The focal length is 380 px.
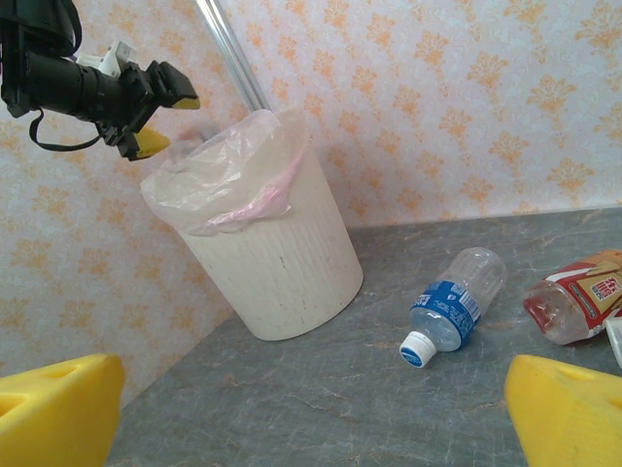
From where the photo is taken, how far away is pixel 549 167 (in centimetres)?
57.1

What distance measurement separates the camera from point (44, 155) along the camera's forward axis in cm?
62.8

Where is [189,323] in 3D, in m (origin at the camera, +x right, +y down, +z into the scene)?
(-0.257, 0.190, 0.773)

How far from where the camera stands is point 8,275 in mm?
591

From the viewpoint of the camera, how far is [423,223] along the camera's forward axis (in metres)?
0.73

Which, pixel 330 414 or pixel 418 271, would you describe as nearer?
pixel 330 414

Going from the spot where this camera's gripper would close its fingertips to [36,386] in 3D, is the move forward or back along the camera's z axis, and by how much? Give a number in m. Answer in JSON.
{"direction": "back", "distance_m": 0.021}

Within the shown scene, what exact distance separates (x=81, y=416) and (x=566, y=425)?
97mm

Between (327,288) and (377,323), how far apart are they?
0.09m

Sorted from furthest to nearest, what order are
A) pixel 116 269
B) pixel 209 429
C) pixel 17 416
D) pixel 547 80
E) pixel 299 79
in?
pixel 299 79 → pixel 116 269 → pixel 547 80 → pixel 209 429 → pixel 17 416

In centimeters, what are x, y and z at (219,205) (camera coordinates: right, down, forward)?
(-12.0, -3.1, 47.5)

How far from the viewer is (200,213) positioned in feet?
1.58

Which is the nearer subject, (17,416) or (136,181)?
(17,416)

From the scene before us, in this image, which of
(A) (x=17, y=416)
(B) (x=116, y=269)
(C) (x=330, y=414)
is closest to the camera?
(A) (x=17, y=416)

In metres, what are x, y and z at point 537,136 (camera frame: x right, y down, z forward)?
(0.331, -0.139, 0.559)

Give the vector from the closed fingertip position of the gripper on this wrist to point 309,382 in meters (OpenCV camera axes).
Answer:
(-0.007, 0.152, 0.372)

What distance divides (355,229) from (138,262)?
1.491 feet

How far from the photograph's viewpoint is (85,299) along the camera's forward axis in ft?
2.15

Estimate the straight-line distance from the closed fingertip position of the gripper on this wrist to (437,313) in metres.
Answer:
0.32

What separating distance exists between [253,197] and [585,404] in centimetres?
43.6

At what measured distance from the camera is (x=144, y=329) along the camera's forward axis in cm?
71.6

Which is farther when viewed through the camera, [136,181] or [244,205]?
[136,181]

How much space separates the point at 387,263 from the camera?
25.61 inches

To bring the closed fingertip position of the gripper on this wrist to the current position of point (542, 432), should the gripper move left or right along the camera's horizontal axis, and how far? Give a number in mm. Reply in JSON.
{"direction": "right", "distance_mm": 48}

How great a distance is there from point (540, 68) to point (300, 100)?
0.47 meters

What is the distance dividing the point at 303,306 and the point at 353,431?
0.676 feet

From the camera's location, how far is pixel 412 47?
0.61 meters
